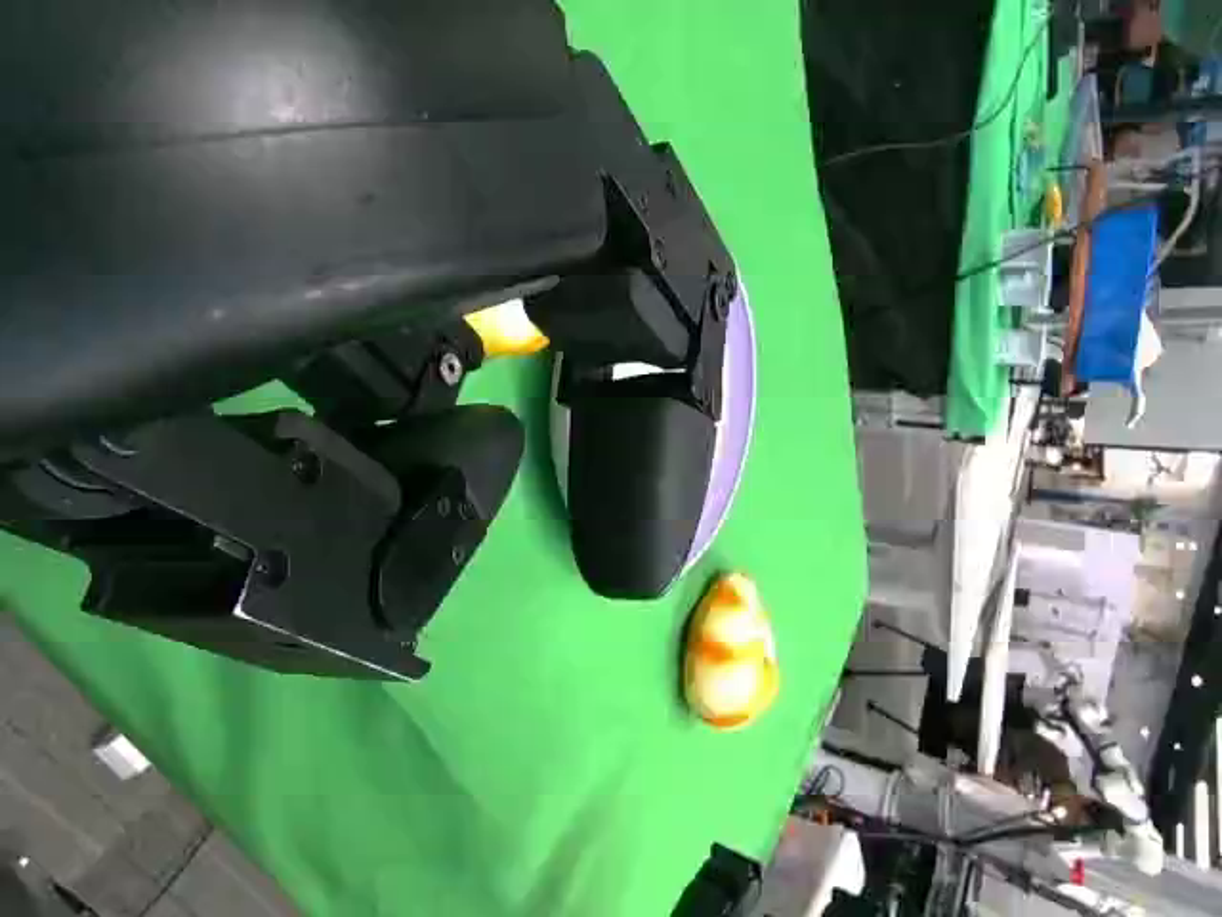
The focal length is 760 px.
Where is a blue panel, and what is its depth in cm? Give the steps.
Position in the image: (1116, 285)
Edges: (1108, 381), (1127, 206)
Apparent span = sqrt((1127 - 1108)**2 + (381 - 206)**2) = 176 px
Real span ~ 24.3 cm
Distance = focal length * real span / apparent span = 760 * 24.3 / 176 = 104.9 cm
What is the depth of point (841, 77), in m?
0.879
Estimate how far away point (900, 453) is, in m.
1.202
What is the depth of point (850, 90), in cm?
88.7
